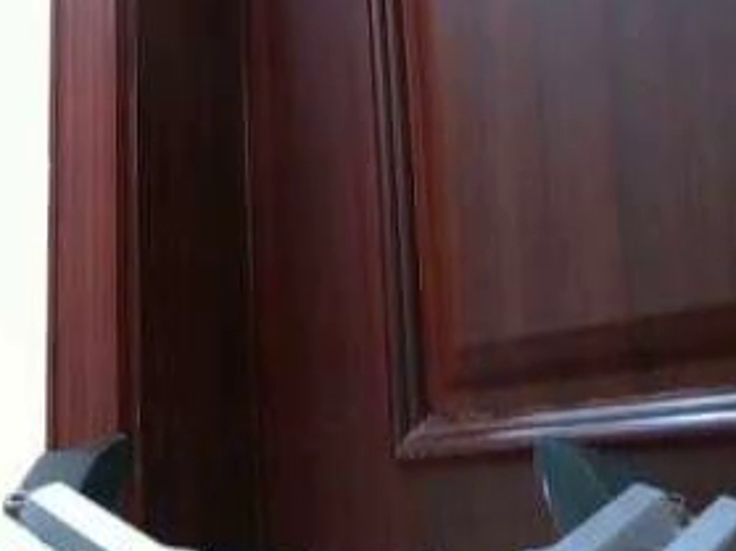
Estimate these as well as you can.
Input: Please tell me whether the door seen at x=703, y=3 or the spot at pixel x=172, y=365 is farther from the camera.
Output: the spot at pixel x=172, y=365
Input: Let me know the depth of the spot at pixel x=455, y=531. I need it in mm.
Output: 488 millimeters
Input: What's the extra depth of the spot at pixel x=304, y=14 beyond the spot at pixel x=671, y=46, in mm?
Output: 155 millimeters
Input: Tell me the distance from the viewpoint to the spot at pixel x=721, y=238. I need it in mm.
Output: 420 millimeters
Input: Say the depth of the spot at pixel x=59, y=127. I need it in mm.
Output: 566 millimeters
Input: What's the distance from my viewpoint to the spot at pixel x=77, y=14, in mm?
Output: 569 millimeters
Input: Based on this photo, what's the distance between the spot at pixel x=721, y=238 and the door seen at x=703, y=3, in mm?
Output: 88 millimeters
